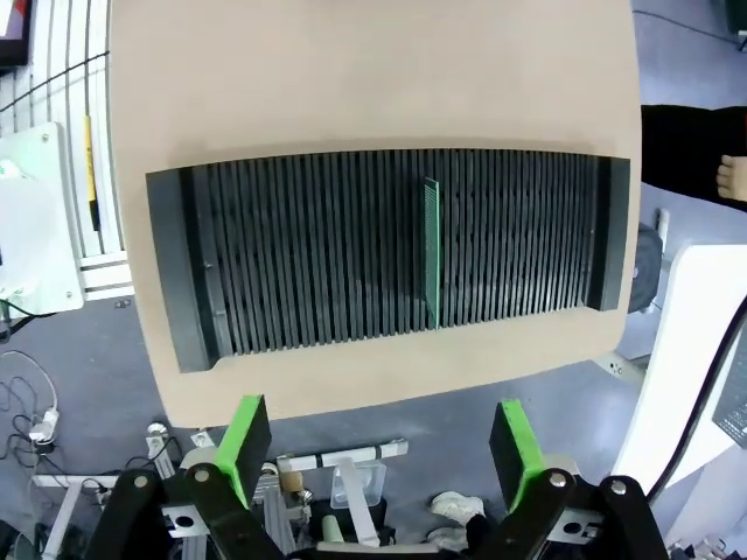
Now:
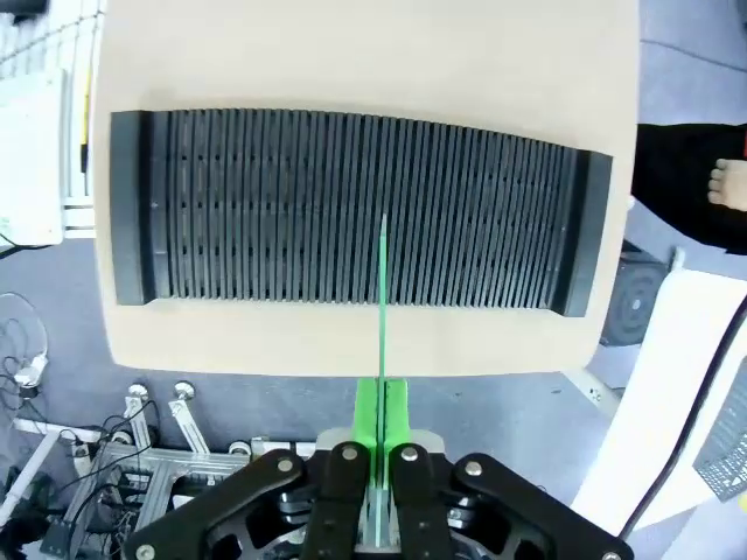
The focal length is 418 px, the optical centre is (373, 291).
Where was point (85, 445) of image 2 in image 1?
[110, 490]
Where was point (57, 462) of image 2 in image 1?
[83, 512]
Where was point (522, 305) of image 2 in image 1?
[562, 306]
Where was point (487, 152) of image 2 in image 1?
[522, 170]
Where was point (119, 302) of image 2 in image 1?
[182, 371]
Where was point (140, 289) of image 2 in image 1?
[204, 354]
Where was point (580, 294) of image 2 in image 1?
[612, 288]
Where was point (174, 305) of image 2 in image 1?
[237, 361]
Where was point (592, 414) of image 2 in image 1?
[600, 382]
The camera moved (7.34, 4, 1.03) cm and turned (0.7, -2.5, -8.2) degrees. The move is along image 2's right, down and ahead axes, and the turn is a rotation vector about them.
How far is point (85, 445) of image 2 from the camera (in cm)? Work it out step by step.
Match in image 1: (110, 490)
Lens distortion: too large to triangulate
Depth ≈ 136.1 cm
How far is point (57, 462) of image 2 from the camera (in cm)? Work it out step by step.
Match in image 1: (83, 512)
Lens distortion: too large to triangulate
Depth ≈ 141.8 cm
